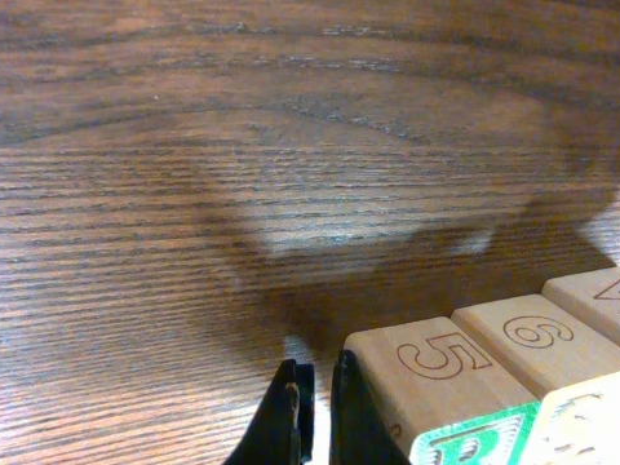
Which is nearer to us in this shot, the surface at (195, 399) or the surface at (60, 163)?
The surface at (195, 399) and the surface at (60, 163) differ in depth, and the closer of them is the surface at (60, 163).
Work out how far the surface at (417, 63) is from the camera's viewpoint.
In this image, the depth of the surface at (417, 63) is roughly 3.1 inches.
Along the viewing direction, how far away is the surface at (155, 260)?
Relative to the camera, the surface at (155, 260) sits at a depth of 3.1 inches.
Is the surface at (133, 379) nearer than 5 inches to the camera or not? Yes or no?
Yes.
